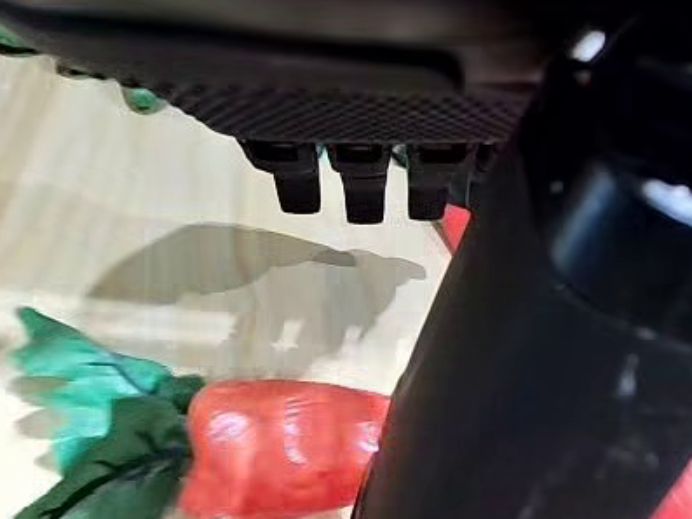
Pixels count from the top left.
[request] Compute the depth of the spot at x=617, y=397 in camera coordinates. [centimeters] Reply in plain English.
[reply] I'd say 4.8 cm.
[request] Please tell me the depth of the spot at x=621, y=197 as seen from the camera. [centimeters] Reply in plain English.
[reply] The camera is 4.3 cm from the spot at x=621, y=197.
[request] depth from camera for the spot at x=211, y=216
[centimeters] Reply in plain English.
[reply] 23.1 cm, roughly.
